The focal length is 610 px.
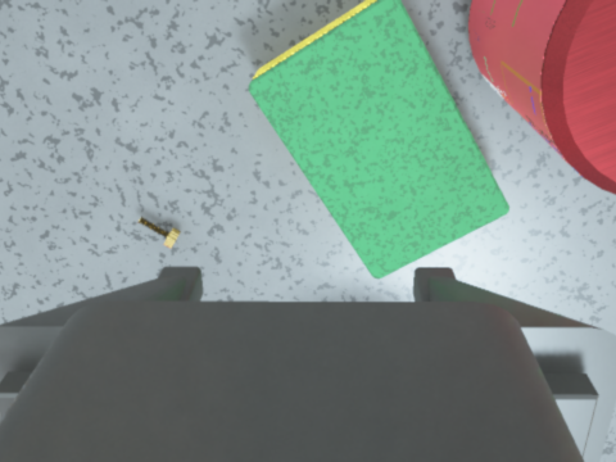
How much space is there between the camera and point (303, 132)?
0.797 ft

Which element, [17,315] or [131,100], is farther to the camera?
[17,315]

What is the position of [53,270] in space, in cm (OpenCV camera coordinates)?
(-12.7, 2.0, 31.0)

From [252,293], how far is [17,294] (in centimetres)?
12.0

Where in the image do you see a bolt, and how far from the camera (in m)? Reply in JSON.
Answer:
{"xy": [162, 232], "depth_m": 0.291}

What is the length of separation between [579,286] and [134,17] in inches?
9.49

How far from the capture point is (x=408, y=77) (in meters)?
0.231

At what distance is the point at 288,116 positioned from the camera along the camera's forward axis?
9.46 inches

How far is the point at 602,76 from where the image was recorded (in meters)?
0.148

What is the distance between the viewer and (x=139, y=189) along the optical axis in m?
0.288

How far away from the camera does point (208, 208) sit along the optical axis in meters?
0.291

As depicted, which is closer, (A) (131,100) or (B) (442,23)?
(B) (442,23)

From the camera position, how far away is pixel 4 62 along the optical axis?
0.266 meters

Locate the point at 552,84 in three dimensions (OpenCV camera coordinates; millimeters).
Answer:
(62, -37, 152)

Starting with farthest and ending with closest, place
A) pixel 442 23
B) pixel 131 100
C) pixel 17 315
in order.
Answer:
pixel 17 315
pixel 131 100
pixel 442 23

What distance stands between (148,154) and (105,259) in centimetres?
6.2

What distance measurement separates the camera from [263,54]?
258 mm

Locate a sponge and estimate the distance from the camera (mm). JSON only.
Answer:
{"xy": [379, 136], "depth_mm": 242}

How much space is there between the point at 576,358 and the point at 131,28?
0.225 metres
